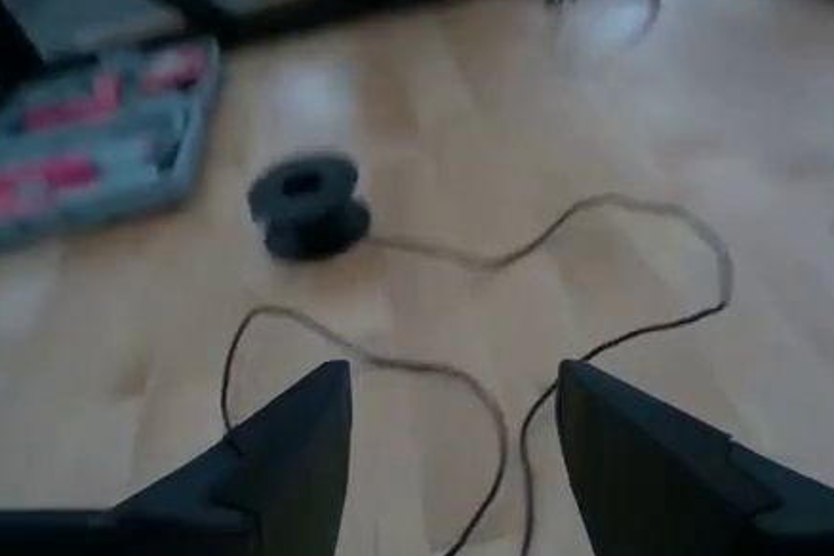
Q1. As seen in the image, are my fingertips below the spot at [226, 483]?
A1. No.

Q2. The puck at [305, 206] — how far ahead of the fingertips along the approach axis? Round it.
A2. About 25 centimeters, forward only.

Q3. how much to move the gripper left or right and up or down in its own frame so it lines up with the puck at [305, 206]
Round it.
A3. Move 6 centimeters left and 3 centimeters down.

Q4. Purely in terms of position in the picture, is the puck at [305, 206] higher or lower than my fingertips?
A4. In the picture, the puck at [305, 206] appears higher than the fingertips.

